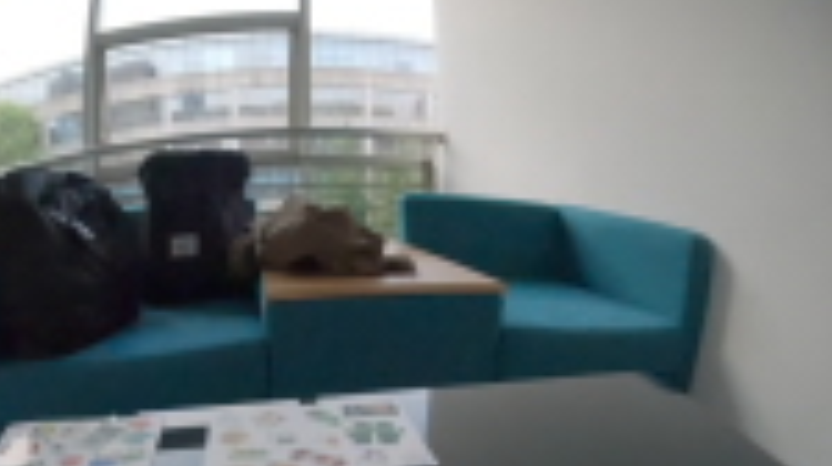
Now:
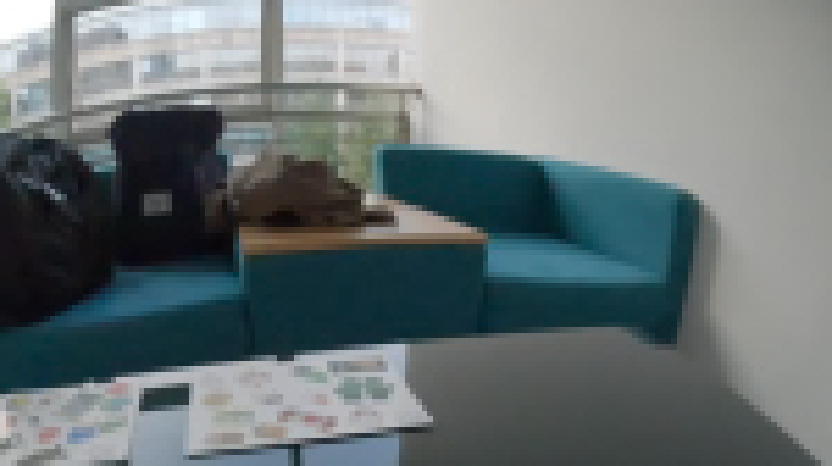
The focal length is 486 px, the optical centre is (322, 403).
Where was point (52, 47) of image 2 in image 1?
[84, 79]
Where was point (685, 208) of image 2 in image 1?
[699, 252]
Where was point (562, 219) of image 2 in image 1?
[580, 266]
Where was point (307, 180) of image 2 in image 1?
[330, 228]
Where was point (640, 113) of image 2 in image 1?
[657, 157]
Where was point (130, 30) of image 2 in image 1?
[161, 66]
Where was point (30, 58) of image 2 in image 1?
[62, 88]
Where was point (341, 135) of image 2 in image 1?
[368, 182]
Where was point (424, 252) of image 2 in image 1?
[441, 301]
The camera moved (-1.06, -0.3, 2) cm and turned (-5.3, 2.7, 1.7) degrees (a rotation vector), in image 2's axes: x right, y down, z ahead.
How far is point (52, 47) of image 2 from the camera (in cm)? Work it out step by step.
Match in image 1: (84, 79)
Lens distortion: too large to triangulate
Estimated depth ≈ 194.8 cm
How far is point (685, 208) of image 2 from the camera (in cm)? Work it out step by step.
Match in image 1: (699, 252)
Lens distortion: too large to triangulate
Estimated depth ≈ 90.7 cm
